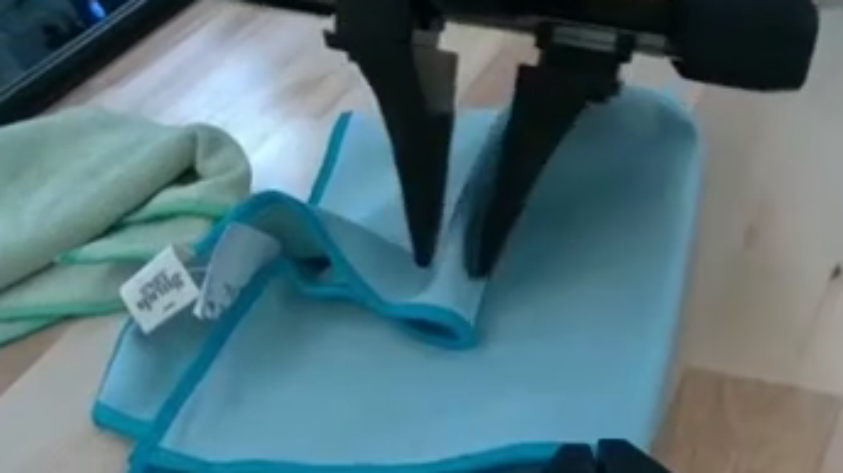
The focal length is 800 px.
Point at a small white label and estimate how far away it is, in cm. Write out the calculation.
Position in the image: (160, 290)
Opposite edges: (127, 309), (187, 270)
Size in pixels = √((187 − 127)² + (309 − 270)²) = 72 px
Physical size ≈ 2.6 cm
Depth = focal length × physical size ÷ size in pixels = 800 × 2.6 ÷ 72 = 28.9 cm
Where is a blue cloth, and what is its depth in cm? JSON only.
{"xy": [385, 376], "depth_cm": 26.9}
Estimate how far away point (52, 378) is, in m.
0.320
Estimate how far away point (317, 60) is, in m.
0.479
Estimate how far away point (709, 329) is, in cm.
25.3
